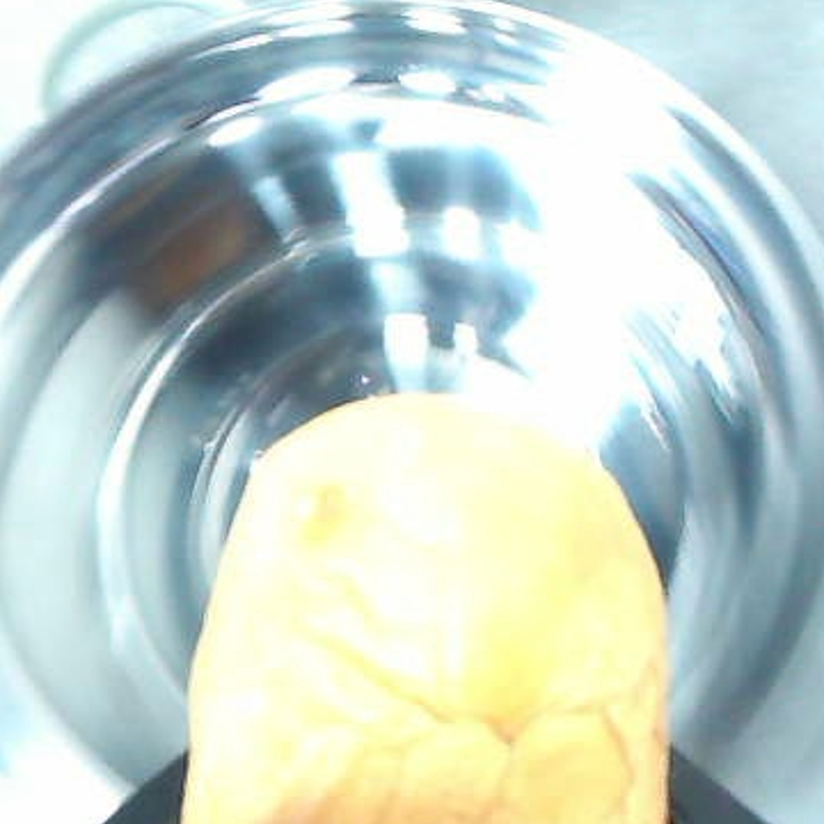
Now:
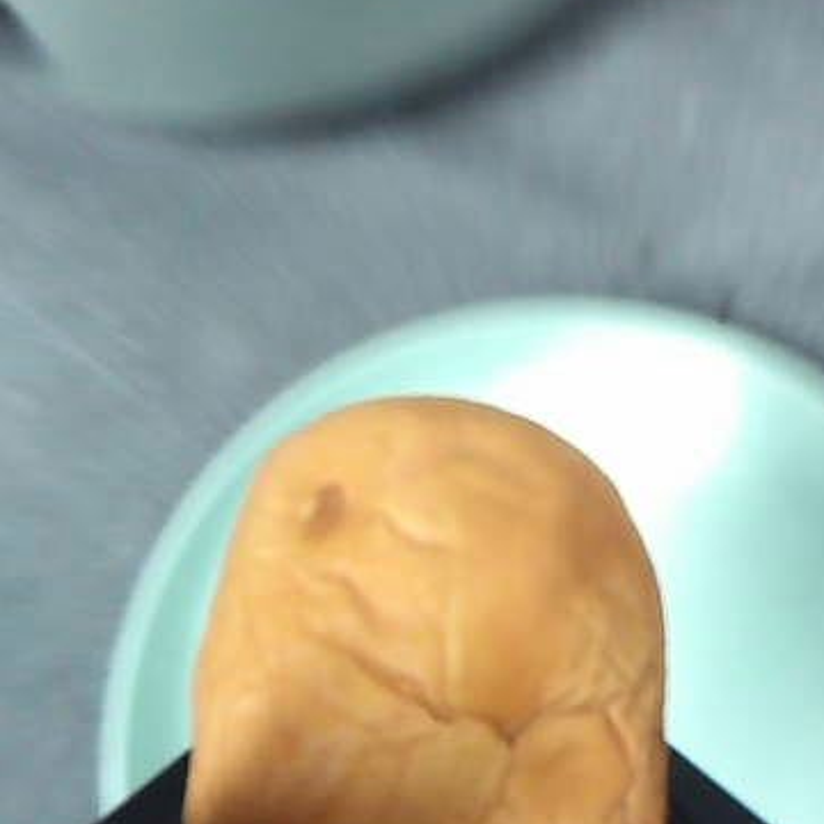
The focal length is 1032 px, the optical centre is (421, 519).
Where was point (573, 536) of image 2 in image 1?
moved
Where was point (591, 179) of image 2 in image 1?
out of view
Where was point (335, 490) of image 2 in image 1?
moved
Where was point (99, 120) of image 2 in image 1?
hidden
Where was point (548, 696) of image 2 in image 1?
moved
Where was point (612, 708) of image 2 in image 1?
moved
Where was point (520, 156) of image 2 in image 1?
out of view
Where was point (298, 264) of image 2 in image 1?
out of view
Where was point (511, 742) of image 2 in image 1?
moved
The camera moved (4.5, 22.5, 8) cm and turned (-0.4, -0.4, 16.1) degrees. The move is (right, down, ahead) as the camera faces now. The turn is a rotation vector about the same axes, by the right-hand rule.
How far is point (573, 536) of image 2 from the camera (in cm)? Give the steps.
Match in image 1: it moved, so can't triangulate
Depth by eye: about 10.5 cm
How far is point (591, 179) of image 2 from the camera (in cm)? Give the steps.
Match in image 1: out of view, so can't triangulate
Depth by eye: about 26.5 cm
